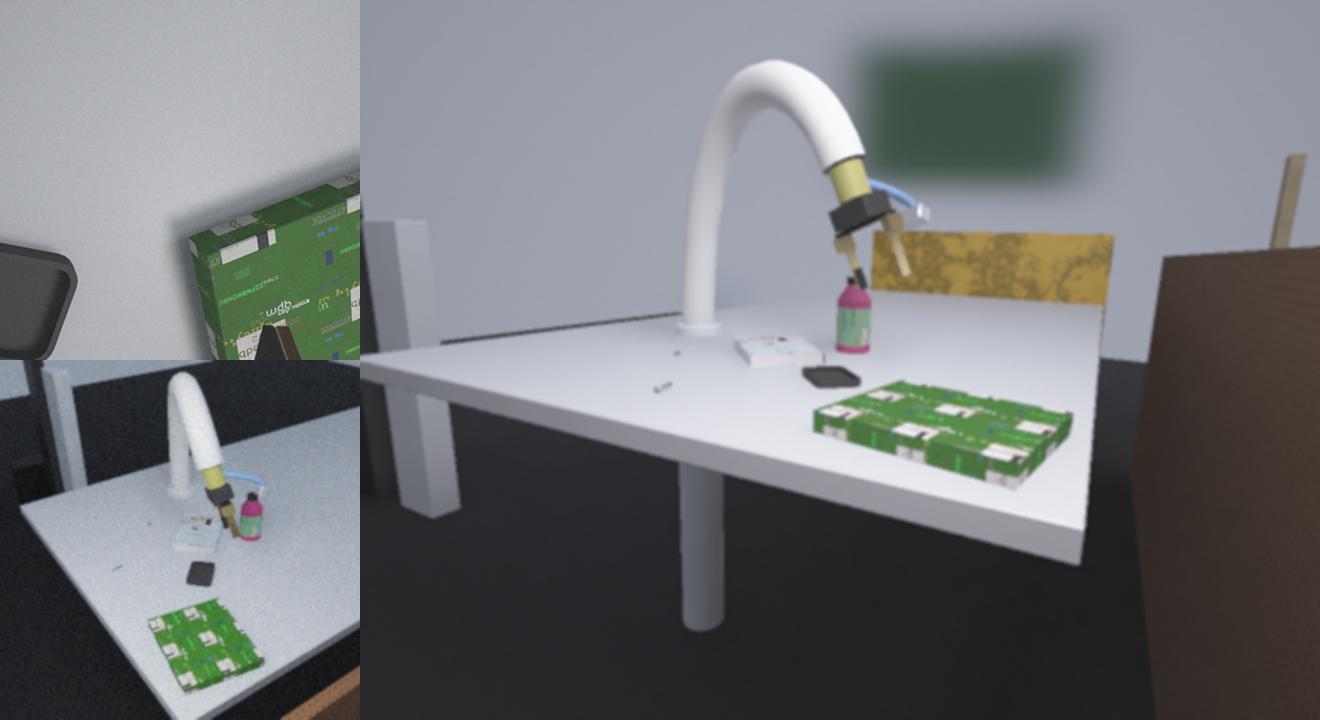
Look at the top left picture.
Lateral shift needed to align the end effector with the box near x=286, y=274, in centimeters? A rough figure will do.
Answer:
right by 11 cm
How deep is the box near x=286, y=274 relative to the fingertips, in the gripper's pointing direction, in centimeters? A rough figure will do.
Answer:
13 cm
